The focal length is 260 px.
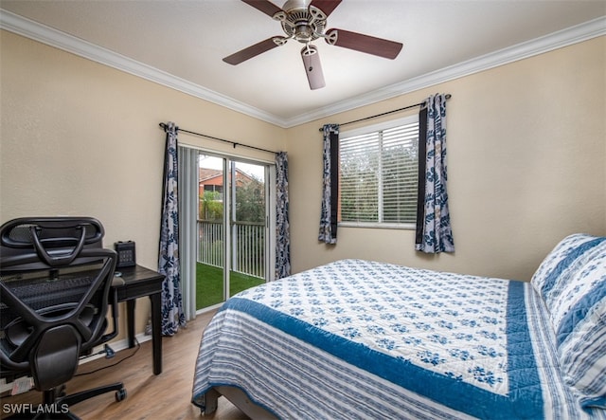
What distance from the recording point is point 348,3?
1.76m

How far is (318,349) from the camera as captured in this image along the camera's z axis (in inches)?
45.3

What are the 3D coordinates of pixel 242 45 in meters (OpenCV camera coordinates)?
(-0.51, -1.40, 2.22)

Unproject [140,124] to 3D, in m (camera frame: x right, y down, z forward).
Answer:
(-1.59, -0.83, 2.54)

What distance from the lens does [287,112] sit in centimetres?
371

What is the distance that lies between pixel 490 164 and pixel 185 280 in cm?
336

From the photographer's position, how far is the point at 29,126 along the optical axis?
6.47 ft

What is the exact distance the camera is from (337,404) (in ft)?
3.40

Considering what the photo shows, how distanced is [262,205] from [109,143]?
202cm

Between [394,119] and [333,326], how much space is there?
2.54m

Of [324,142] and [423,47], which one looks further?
[324,142]

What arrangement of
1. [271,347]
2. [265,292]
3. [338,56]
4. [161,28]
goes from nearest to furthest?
[271,347]
[265,292]
[161,28]
[338,56]

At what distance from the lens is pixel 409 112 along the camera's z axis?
2.88 metres

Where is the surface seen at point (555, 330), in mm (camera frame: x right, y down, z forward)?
(1059, 505, 1092)

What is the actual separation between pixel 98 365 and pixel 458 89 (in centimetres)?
409

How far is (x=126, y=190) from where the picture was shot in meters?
2.45

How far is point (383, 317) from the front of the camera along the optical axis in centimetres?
133

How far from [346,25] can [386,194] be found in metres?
1.79

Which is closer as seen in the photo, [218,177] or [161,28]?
[161,28]

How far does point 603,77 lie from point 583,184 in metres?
0.81

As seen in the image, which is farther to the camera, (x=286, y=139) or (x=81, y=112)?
(x=286, y=139)

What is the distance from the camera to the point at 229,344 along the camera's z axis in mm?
1474

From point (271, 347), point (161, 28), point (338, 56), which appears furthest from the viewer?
point (338, 56)
